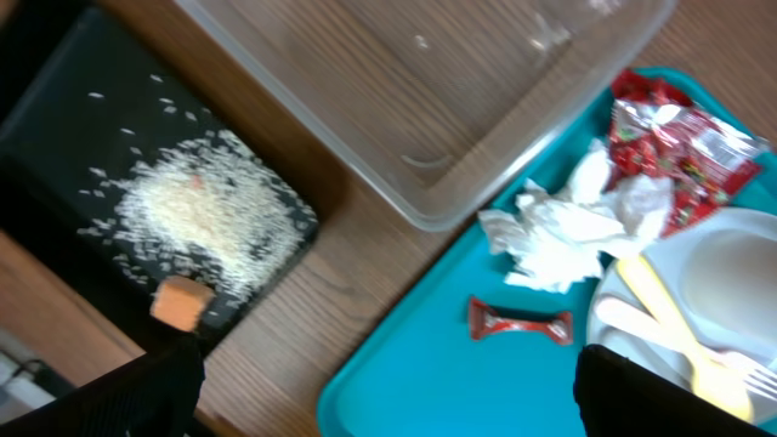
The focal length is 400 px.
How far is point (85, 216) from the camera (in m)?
0.340
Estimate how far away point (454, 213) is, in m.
0.224
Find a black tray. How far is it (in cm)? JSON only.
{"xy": [63, 137], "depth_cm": 32.8}
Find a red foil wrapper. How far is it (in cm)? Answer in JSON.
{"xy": [489, 323], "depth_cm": 30.7}
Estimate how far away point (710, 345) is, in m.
0.319
